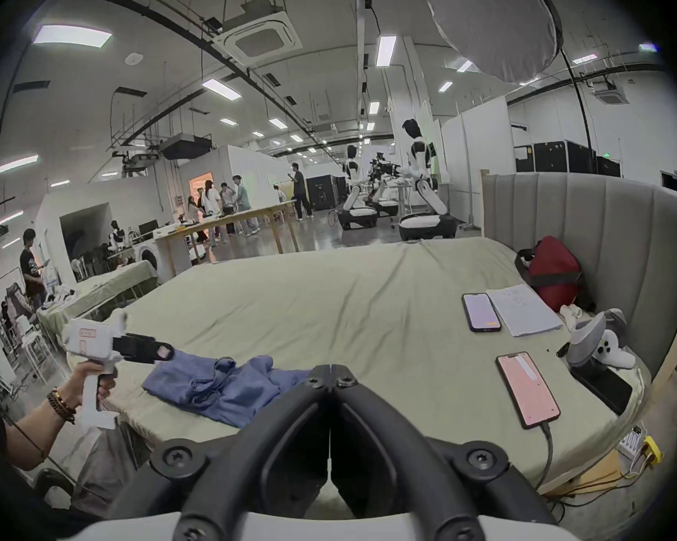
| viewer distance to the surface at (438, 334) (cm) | 44.7 |
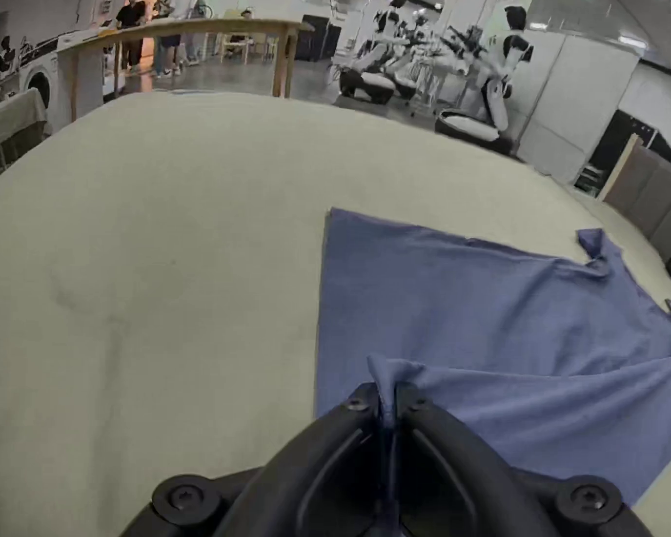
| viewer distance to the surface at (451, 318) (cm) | 21.9 |
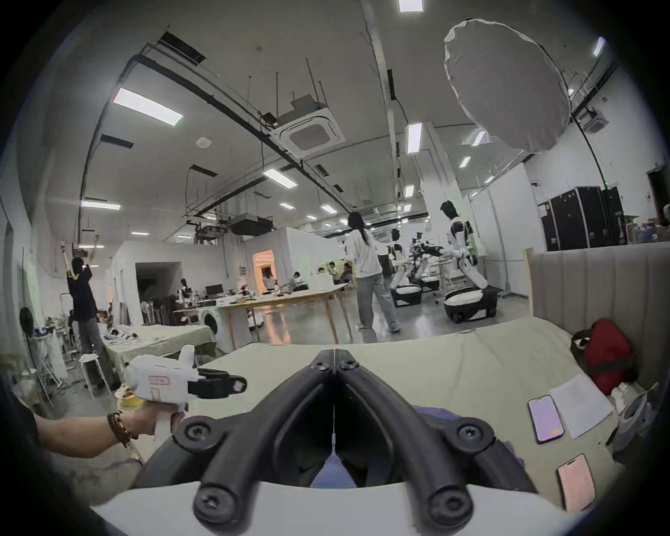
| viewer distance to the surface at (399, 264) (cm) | 373.6 |
